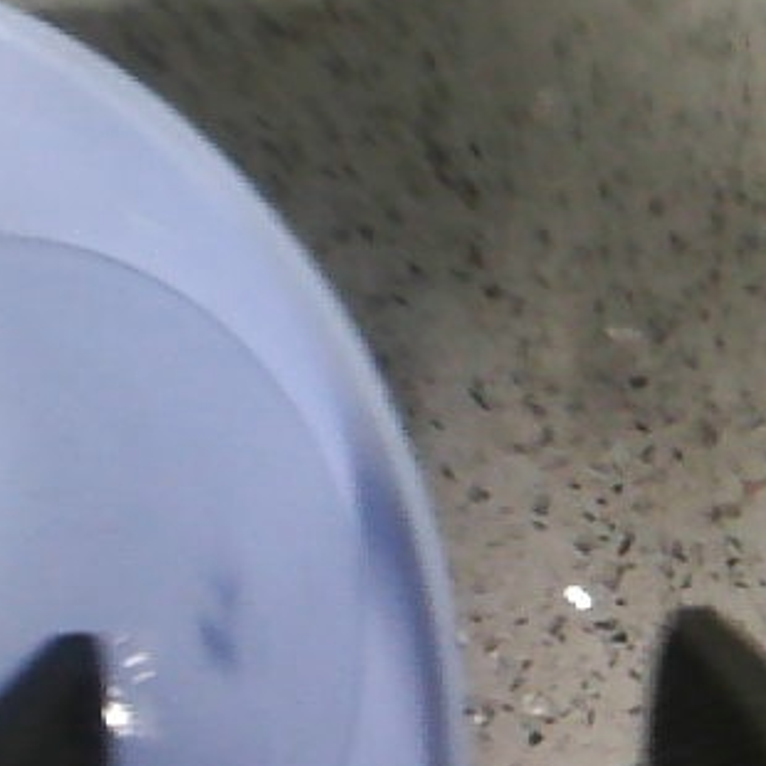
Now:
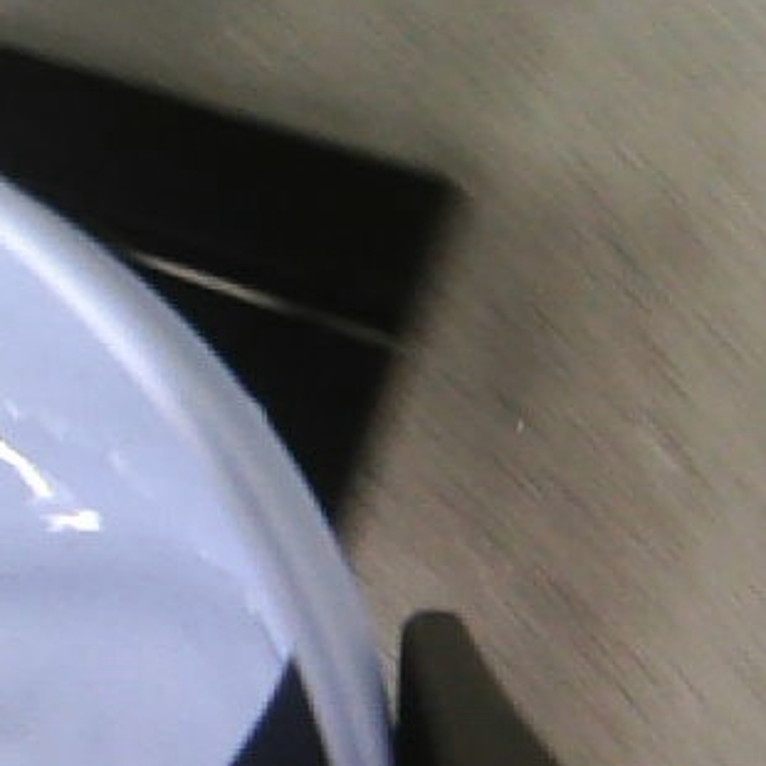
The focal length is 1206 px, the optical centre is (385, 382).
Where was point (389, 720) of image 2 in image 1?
on the gripper
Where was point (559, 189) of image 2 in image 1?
out of view
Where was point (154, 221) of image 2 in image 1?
out of view
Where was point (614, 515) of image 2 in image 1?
out of view
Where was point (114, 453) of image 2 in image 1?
moved
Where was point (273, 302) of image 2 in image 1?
out of view
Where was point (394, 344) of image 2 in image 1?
out of view
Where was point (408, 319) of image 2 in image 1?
out of view
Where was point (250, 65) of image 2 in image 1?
out of view
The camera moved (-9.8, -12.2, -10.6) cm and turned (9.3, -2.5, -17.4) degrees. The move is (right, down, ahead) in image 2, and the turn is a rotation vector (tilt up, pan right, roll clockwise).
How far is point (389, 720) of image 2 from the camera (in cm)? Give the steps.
Match in image 1: it moves with the camera, so can't triangulate
Depth ≈ 10.8 cm
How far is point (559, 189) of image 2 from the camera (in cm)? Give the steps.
Match in image 1: out of view, so can't triangulate
Depth ≈ 34.4 cm
